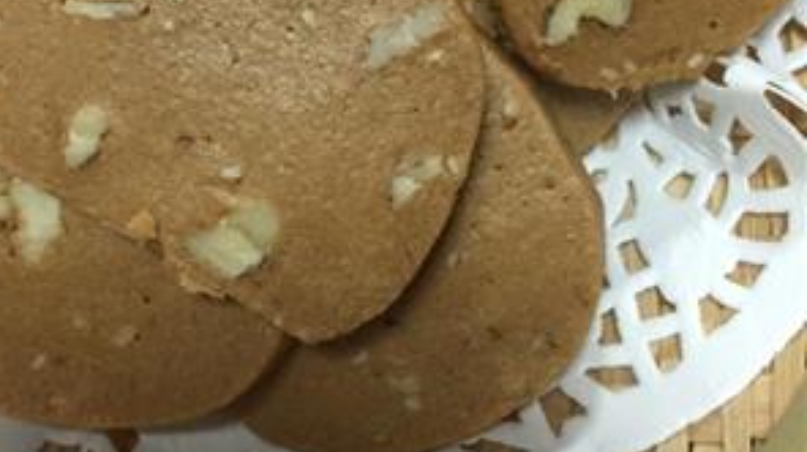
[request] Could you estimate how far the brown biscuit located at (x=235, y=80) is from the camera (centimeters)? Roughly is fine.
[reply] The brown biscuit located at (x=235, y=80) sits about 28 cm away.
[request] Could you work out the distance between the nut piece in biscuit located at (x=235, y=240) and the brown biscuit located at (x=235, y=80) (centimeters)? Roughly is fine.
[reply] ~2 cm
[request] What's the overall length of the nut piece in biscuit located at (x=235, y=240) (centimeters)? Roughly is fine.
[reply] close to 1 cm
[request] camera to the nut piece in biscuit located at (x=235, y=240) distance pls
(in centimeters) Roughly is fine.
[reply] 28 cm, roughly.
